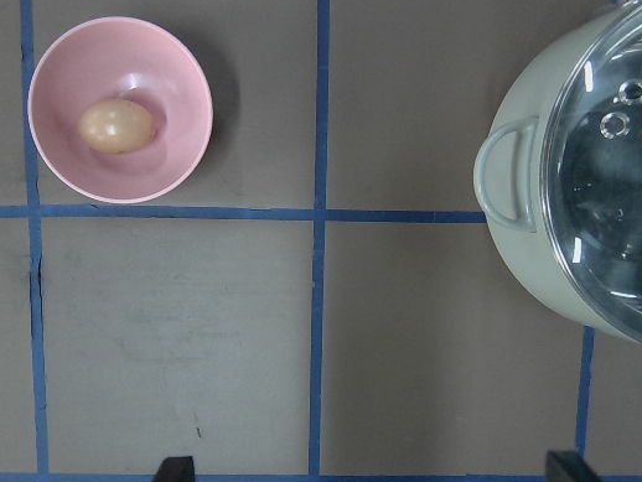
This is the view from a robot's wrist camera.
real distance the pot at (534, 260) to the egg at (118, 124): 32 cm
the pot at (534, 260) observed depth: 39 cm
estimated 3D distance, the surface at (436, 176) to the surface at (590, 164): 12 cm
